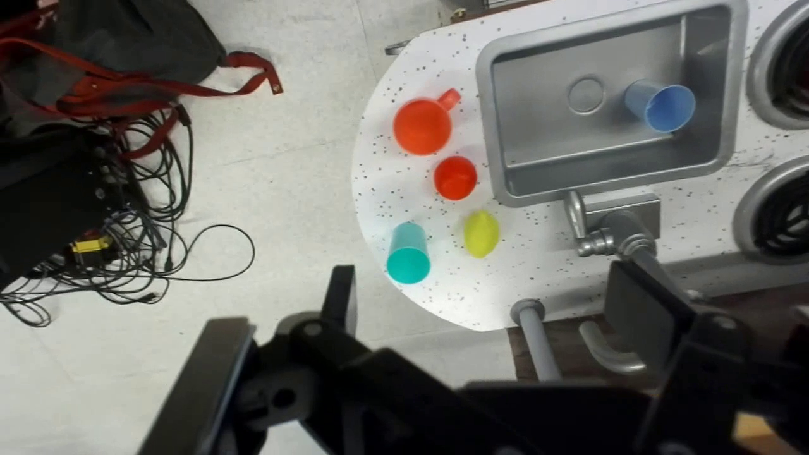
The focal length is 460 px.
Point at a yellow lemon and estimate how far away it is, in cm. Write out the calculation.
Position in the image: (482, 234)
Edge pixels: (481, 209), (481, 258)
Span in pixels = 258 − 209 = 49 px
Physical span ≈ 5.5 cm
Depth = focal length × physical span / span in pixels = 460 × 5.5 / 49 = 51.6 cm
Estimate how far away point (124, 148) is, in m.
1.097
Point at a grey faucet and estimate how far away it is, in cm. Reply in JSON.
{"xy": [627, 230], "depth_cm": 47.3}
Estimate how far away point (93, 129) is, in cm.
106.4
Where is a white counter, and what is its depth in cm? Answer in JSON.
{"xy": [531, 265], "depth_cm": 56.0}
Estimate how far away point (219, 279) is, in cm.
127.2
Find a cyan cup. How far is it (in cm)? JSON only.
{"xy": [408, 253], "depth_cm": 48.8}
